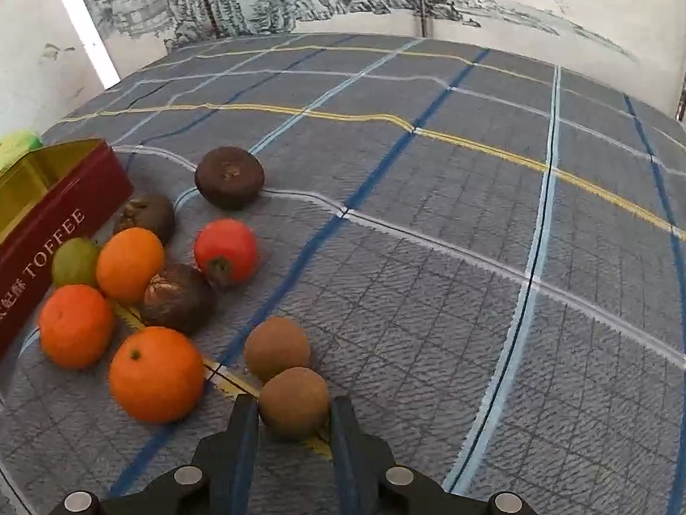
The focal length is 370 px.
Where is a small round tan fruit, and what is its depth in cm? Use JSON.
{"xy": [294, 400], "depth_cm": 11.2}
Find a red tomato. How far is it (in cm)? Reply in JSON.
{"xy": [225, 247], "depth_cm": 15.9}
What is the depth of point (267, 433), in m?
0.13
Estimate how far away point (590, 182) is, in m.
0.18
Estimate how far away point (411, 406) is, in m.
0.13
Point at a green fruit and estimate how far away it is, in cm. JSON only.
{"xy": [73, 261], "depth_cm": 17.1}
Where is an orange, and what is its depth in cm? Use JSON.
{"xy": [156, 373], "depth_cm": 12.5}
